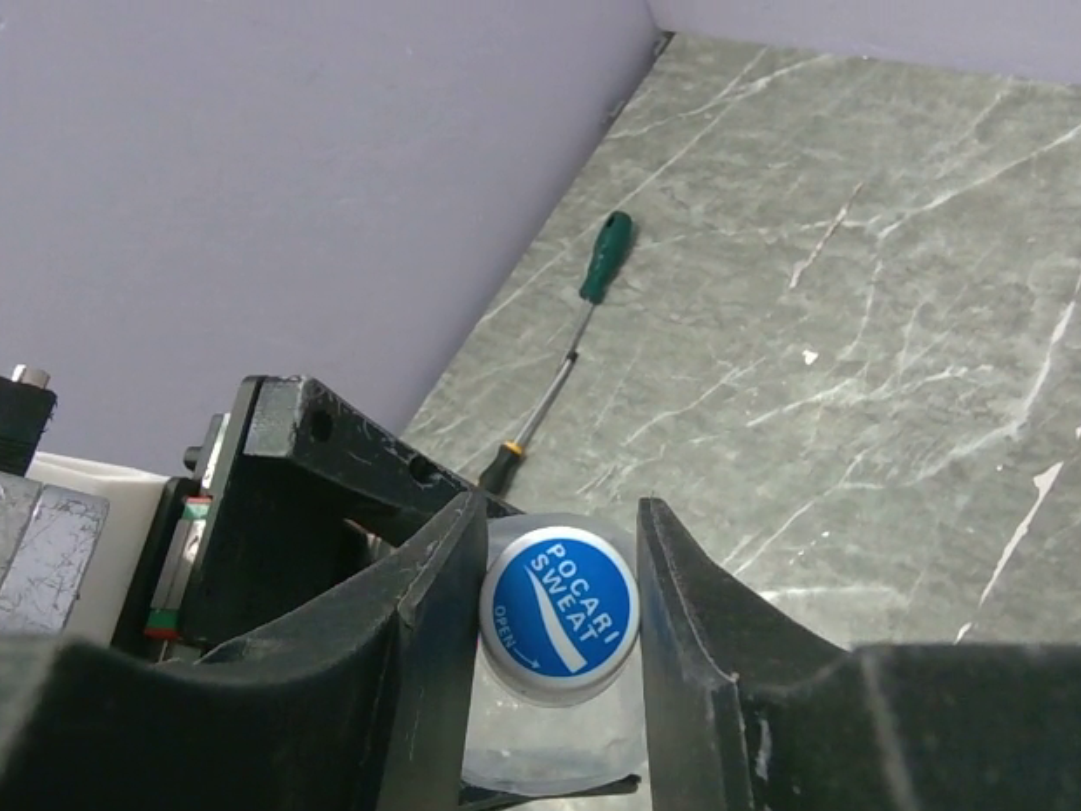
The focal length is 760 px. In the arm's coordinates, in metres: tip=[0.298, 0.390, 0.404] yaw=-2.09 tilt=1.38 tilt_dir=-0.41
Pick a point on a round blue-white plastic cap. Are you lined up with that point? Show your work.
Round blue-white plastic cap: pixel (558, 593)
Where the gripper would land if lowered vertically: (908, 712)
Error right in the picture ~ 0.004 m
Error up in the picture ~ -0.019 m (measured in the arm's xy plane; from this camera angle, the point appears above the landing spot)
Picture right, in the arm's axes = (cos(yaw), sin(yaw)) = (cos(-2.09), sin(-2.09)) = (-0.496, -0.868)
Picture up, in the arm's axes = (-sin(yaw), cos(yaw)) = (0.868, -0.496)
Move = error right * picture right + error up * picture up = 0.004 * (-0.496, -0.868) + (-0.019) * (0.868, -0.496) = (-0.018, 0.006) m
Target = tip + move = (0.298, 0.390) + (-0.018, 0.006) = (0.280, 0.396) m
Distance to move = sqrt((-0.018)**2 + 0.006**2) = 0.019 m
Lined up (within 0.02 m)? 0.019 < 0.02, so yes
